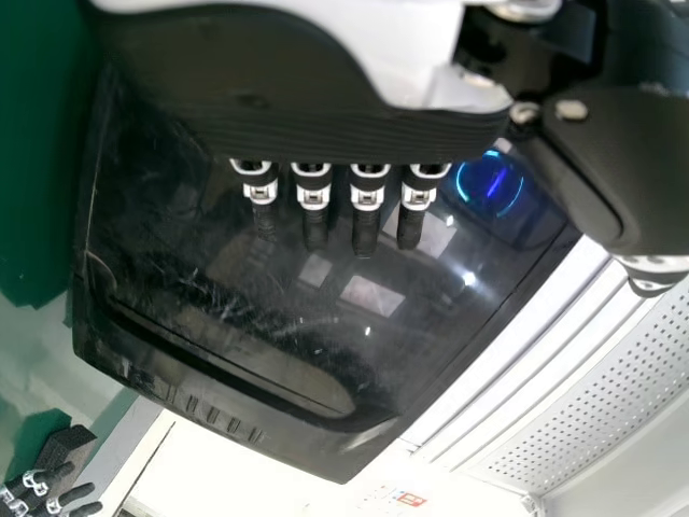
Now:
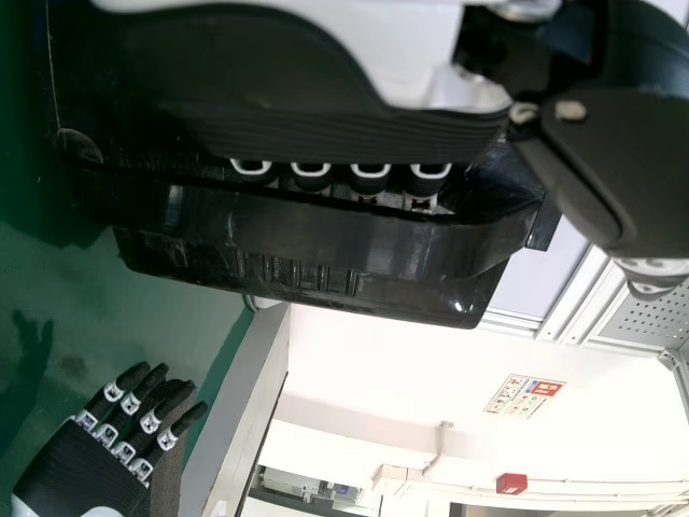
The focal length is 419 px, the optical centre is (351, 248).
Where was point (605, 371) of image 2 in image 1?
[469, 499]
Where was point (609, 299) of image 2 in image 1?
[488, 441]
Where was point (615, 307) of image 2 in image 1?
[490, 449]
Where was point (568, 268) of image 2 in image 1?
[457, 407]
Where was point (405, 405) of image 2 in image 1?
[278, 480]
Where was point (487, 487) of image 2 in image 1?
out of view
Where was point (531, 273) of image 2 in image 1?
hidden
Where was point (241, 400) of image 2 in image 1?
[133, 443]
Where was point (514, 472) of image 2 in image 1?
out of view
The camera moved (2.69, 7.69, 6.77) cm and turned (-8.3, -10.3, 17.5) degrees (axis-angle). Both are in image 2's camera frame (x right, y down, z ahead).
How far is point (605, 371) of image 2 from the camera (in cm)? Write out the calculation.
In image 1: (469, 499)
Lens distortion: too large to triangulate
Depth ~ 86.4 cm
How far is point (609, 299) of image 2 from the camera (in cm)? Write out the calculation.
In image 1: (488, 441)
Lens distortion: too large to triangulate
Depth ~ 72.7 cm
